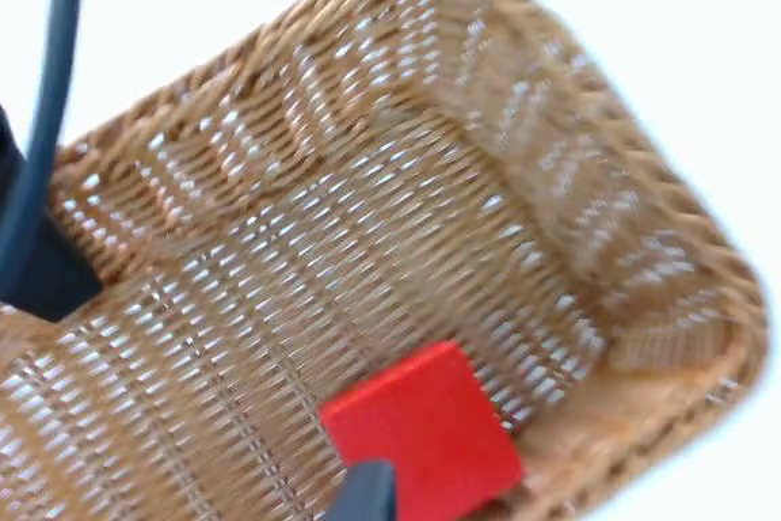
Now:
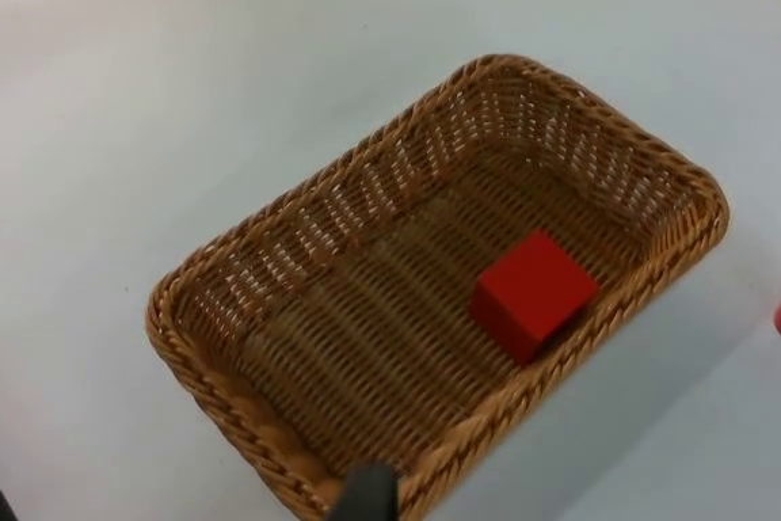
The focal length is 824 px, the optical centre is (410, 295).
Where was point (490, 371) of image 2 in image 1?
out of view
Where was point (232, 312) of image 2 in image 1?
out of view
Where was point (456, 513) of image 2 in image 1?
out of view
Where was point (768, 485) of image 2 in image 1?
out of view
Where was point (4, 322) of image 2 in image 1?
out of view
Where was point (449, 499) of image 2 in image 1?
out of view
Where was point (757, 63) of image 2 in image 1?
out of view
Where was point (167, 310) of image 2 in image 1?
out of view
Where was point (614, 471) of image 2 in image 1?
out of view
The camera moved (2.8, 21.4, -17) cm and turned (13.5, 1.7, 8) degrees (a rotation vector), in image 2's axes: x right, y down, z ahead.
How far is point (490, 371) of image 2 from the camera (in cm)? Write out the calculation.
Same point in image 1: out of view, so can't triangulate
Depth ≈ 47.2 cm
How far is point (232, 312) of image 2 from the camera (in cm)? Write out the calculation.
Same point in image 1: out of view, so can't triangulate
Depth ≈ 48.0 cm
